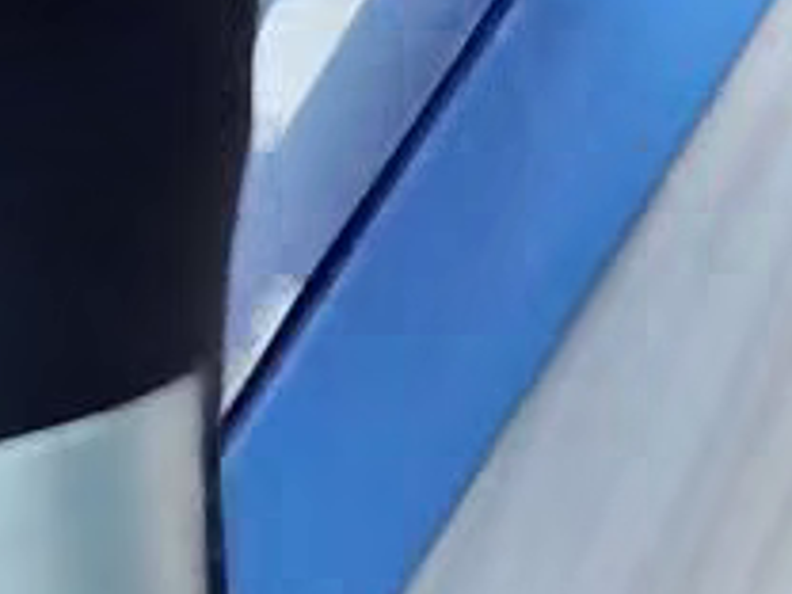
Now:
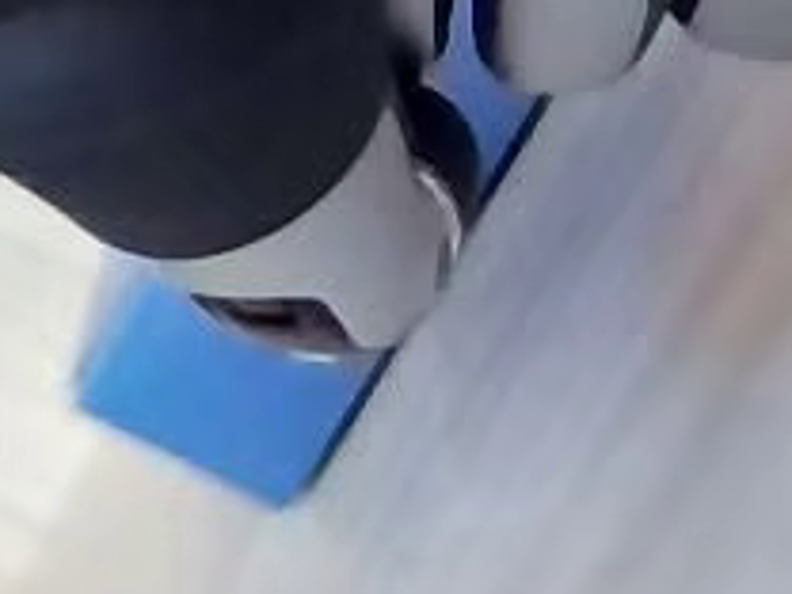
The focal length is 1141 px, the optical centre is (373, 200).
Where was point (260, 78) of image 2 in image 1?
on the gripper
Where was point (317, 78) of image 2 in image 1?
on the gripper
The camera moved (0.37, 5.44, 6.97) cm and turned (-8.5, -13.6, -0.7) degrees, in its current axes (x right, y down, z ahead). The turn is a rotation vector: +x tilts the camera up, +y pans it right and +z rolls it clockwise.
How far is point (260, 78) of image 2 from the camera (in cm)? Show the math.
Match in image 1: it moves with the camera, so can't triangulate
Depth by eye ≈ 6.8 cm
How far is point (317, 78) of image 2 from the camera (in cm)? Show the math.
Match in image 1: it moves with the camera, so can't triangulate
Depth by eye ≈ 7.2 cm
